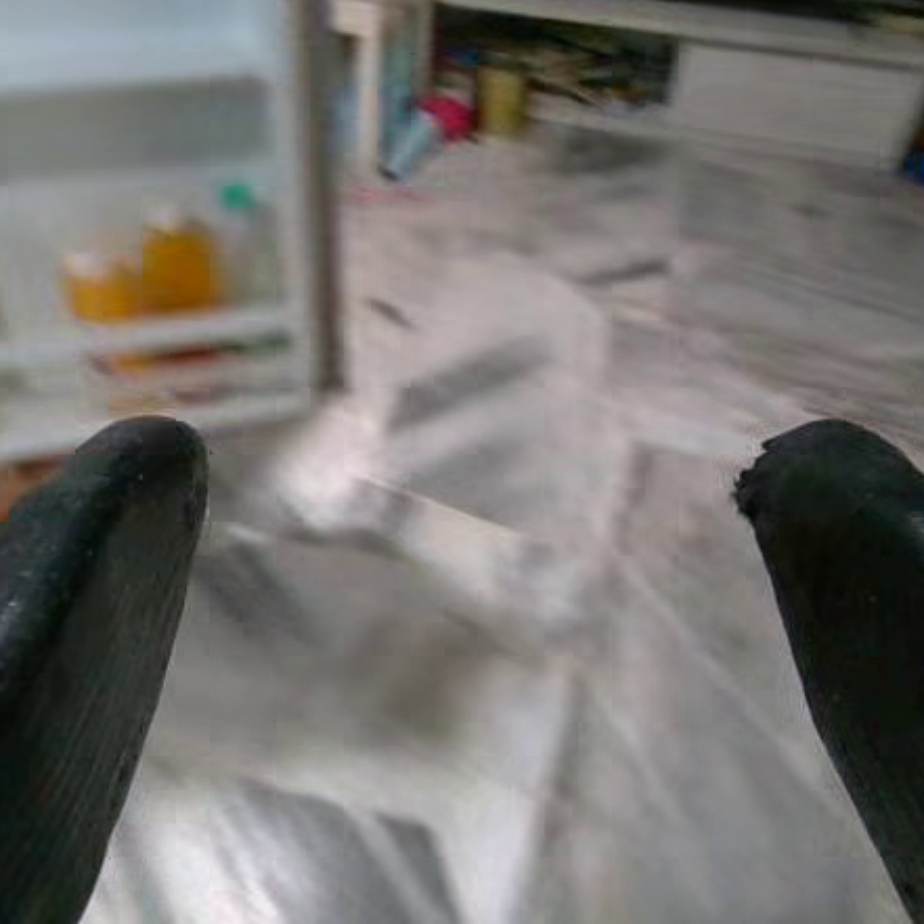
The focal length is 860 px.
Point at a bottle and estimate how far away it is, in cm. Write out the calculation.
Position in the image: (181, 258)
Endpoints: (178, 211), (186, 311)
Span in the image = √((186 - 178)² + (311 - 211)²) = 100 px
True span ≈ 9.4 cm
Depth = focal length · true span / span in the image = 860 · 9.4 / 100 = 80.8 cm
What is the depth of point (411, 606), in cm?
103.4
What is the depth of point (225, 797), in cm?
85.4
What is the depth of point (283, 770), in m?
0.878
